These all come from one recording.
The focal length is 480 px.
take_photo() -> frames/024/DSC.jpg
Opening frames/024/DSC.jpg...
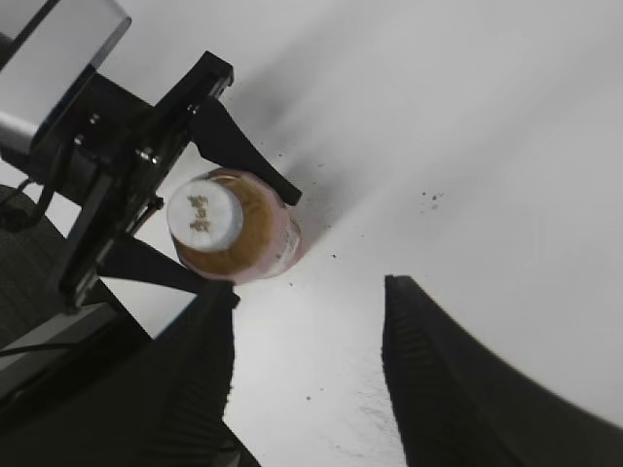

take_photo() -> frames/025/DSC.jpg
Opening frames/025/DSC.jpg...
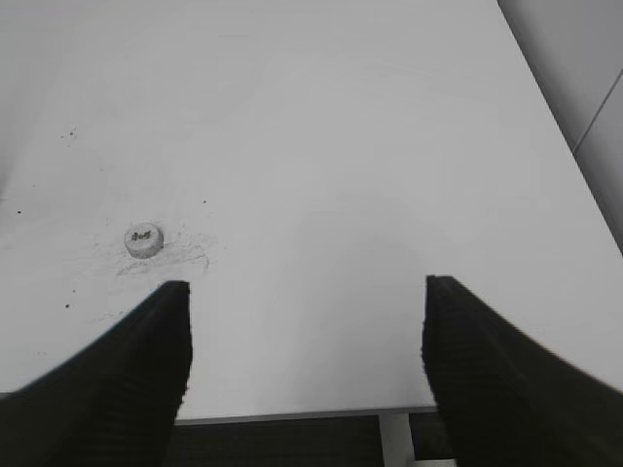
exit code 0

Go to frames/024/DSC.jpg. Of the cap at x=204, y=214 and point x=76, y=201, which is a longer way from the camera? point x=76, y=201
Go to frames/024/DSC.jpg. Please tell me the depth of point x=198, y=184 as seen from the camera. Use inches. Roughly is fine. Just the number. 8
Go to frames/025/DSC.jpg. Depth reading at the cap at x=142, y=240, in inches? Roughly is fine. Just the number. 16
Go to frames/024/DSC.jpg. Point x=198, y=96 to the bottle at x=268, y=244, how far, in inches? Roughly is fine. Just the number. 4
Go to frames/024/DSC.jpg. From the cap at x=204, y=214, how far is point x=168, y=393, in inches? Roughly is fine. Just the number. 5
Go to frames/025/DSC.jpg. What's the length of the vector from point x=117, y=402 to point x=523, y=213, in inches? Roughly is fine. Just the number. 16
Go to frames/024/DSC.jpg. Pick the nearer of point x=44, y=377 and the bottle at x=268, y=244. bottle at x=268, y=244
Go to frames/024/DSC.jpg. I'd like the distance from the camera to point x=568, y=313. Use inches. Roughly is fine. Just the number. 15
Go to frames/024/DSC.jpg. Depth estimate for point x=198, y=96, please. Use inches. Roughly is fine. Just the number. 10
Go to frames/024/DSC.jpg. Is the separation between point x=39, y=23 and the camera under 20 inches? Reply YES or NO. YES
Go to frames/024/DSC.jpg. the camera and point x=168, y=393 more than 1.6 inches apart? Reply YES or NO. YES
